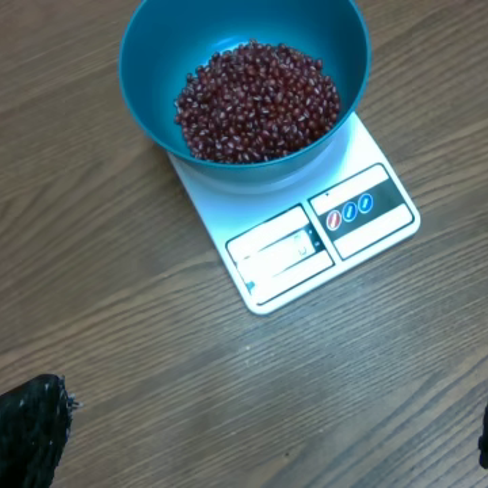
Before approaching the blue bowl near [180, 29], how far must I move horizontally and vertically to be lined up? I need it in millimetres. left: 78 mm; up: 73 mm
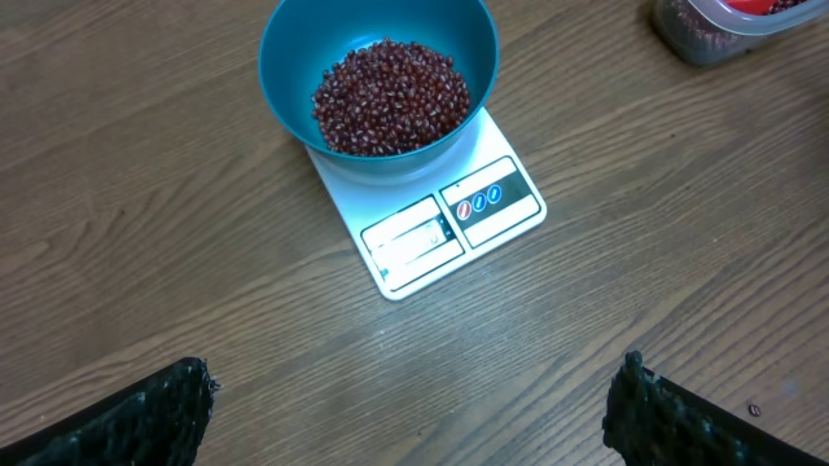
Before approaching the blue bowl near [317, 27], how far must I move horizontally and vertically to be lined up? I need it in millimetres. left: 78 mm; up: 73 mm
